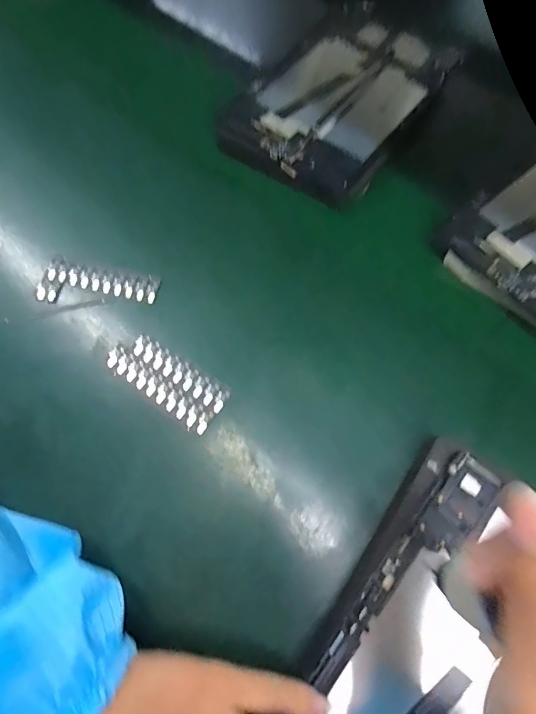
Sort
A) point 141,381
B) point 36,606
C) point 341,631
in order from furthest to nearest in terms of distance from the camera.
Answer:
point 141,381 → point 341,631 → point 36,606

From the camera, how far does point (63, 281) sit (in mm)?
350

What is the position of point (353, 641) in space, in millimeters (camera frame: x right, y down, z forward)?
(50, 165, 240)

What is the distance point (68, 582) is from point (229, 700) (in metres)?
0.099

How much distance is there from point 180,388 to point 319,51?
1.292 feet

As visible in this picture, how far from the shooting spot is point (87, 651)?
0.201 m

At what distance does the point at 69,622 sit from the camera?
200 millimetres

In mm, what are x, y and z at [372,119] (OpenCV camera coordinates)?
(101, -231, 407)

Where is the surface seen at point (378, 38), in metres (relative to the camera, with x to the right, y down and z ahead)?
(0.119, -0.344, 0.454)

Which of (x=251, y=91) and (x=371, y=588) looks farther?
(x=251, y=91)

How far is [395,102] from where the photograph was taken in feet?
1.351

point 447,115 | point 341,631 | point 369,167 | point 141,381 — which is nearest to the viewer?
point 341,631

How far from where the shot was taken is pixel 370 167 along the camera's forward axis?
15.18 inches

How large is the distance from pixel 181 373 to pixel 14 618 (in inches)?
7.01

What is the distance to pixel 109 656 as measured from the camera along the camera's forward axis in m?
0.210

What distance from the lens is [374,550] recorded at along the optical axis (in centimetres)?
26.7

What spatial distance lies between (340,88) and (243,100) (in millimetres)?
98

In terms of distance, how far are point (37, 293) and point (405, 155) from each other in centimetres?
39.8

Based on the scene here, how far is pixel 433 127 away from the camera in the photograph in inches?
18.82

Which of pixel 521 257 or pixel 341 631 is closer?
pixel 341 631

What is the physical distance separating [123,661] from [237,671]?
2.38 inches

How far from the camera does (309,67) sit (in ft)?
1.461

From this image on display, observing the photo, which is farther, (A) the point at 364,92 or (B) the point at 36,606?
(A) the point at 364,92
